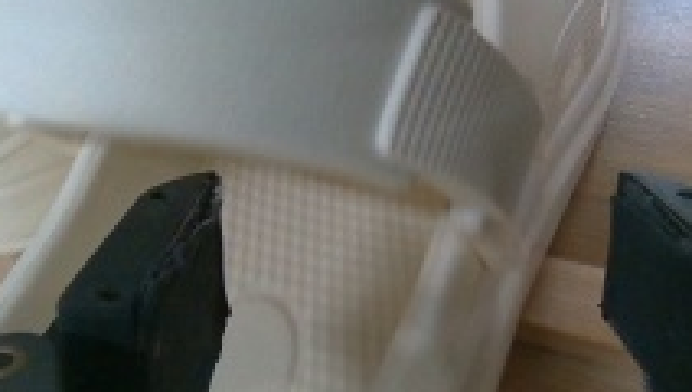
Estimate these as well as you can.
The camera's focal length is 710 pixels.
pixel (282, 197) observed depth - 20 cm.
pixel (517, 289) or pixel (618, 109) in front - Pixel (517, 289).
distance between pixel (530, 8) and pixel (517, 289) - 6 cm.
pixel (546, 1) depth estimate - 16 cm.
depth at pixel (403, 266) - 19 cm.
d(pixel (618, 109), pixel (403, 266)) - 8 cm.
